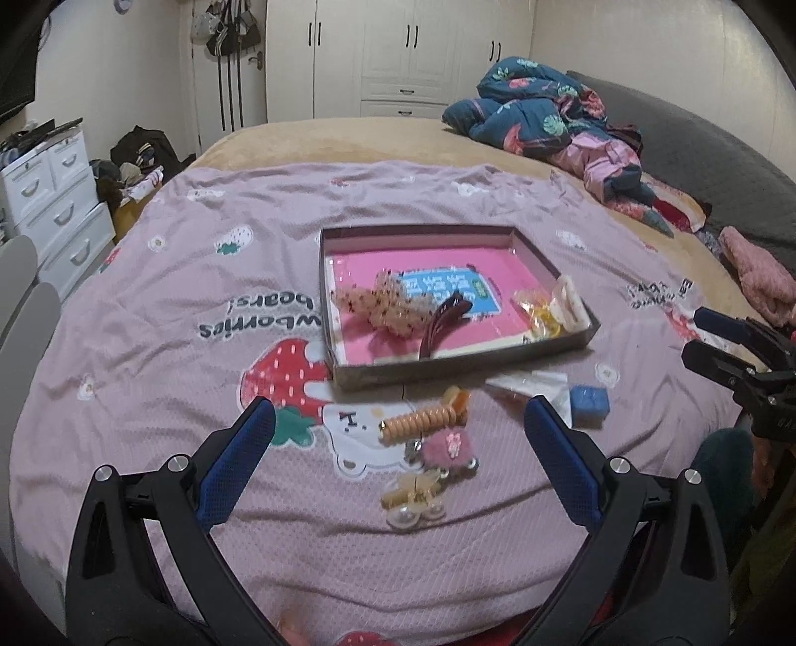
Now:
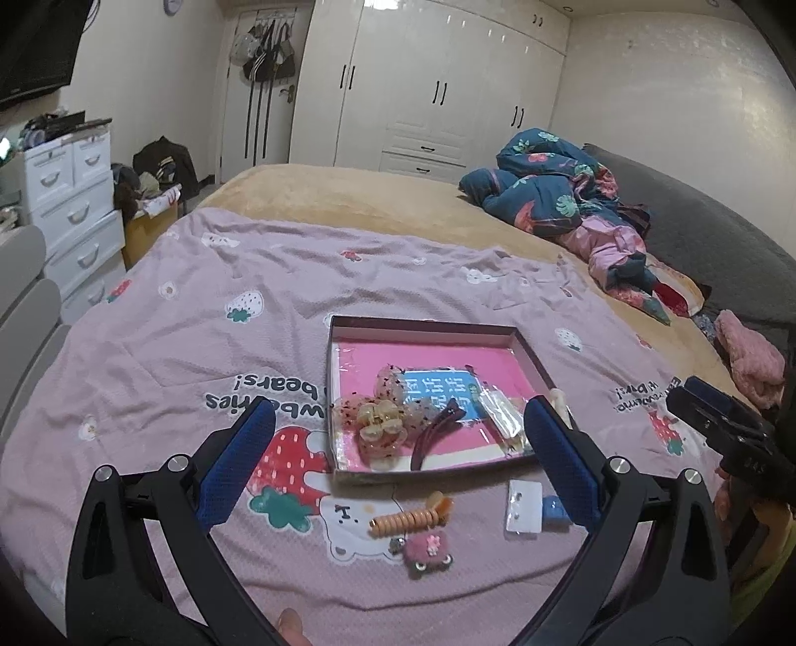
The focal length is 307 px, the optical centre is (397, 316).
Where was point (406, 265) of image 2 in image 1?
[395, 184]
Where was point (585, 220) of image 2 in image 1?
[574, 138]
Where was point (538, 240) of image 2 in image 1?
[529, 161]
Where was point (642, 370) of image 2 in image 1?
[651, 271]
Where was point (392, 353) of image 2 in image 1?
[388, 259]
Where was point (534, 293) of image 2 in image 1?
[529, 202]
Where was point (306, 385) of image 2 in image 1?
[301, 296]
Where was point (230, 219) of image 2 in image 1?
[213, 174]
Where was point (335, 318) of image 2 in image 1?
[325, 232]
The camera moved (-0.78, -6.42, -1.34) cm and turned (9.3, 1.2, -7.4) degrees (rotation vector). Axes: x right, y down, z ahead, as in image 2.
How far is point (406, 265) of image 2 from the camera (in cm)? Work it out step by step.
Same point in image 1: (395, 184)
Lens distortion: too large to triangulate
Depth by eye: about 64.0 cm
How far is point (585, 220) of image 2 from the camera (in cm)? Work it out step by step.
Same point in image 1: (574, 138)
Lens distortion: too large to triangulate
Depth by eye: about 105.3 cm
